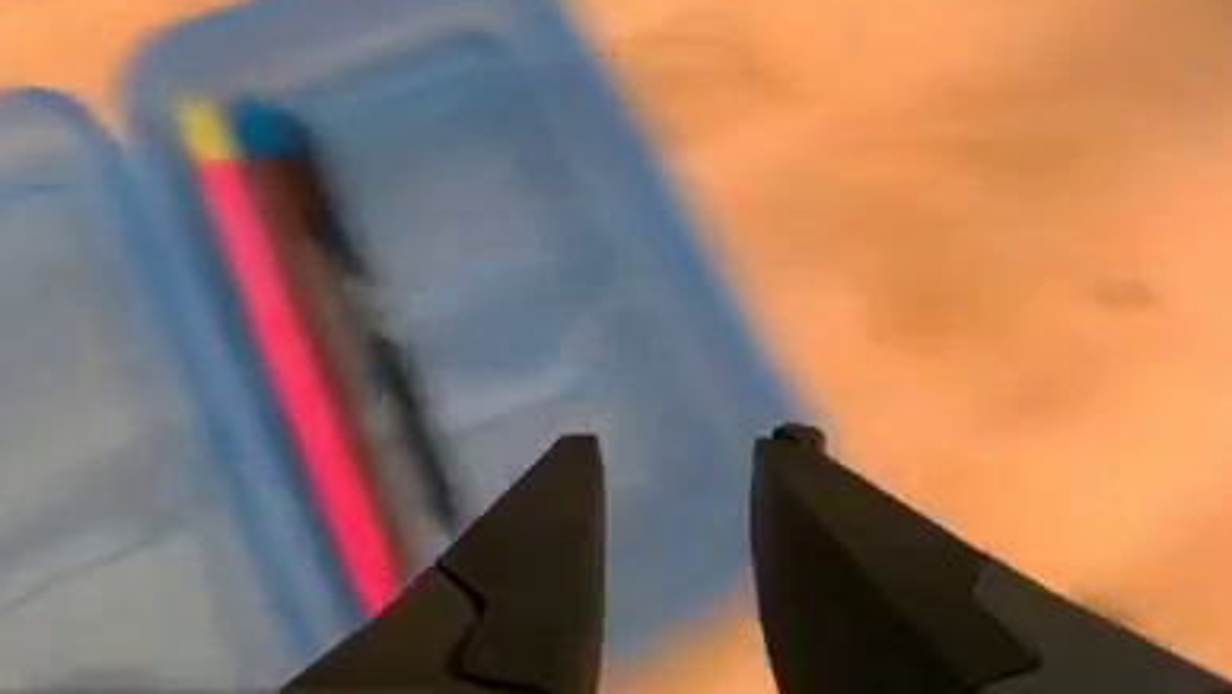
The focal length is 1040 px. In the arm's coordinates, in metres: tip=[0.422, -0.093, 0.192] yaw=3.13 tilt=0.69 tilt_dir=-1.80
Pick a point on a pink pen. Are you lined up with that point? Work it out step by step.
Pink pen: at (288, 351)
Spot straight below the gripper: (488, 572)
Gap right in the image: about -0.062 m
Gap up in the image: about 0.064 m
Image right, in the arm's axes = (cos(yaw), sin(yaw)) = (cos(3.13), sin(3.13)) = (-1.000, 0.012)
Image up, in the arm's axes = (-sin(yaw), cos(yaw)) = (-0.012, -1.000)
Move = gap right * image right + gap up * image up = -0.062 * (-1.000, 0.012) + 0.064 * (-0.012, -1.000) = (0.061, -0.065) m
New position = tip + move = (0.422, -0.093) + (0.061, -0.065) = (0.483, -0.158) m
Distance to move = sqrt(0.061^2 + (-0.065)^2) = 0.089 m
Lined up (within 0.02 m)? 0.089 >= 0.02, so no
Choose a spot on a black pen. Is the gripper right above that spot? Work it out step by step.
Black pen: at (361, 364)
Spot straight below the gripper: (488, 572)
Gap right in the image: about -0.040 m
Gap up in the image: about 0.062 m
Image right, in the arm's axes = (cos(yaw), sin(yaw)) = (cos(3.13), sin(3.13)) = (-1.000, 0.012)
Image up, in the arm's axes = (-sin(yaw), cos(yaw)) = (-0.012, -1.000)
Move = gap right * image right + gap up * image up = -0.040 * (-1.000, 0.012) + 0.062 * (-0.012, -1.000) = (0.039, -0.062) m
New position = tip + move = (0.422, -0.093) + (0.039, -0.062) = (0.461, -0.155) m
Distance to move = sqrt(0.039^2 + (-0.062)^2) = 0.073 m
Lined up (within 0.02 m)? 0.073 >= 0.02, so no
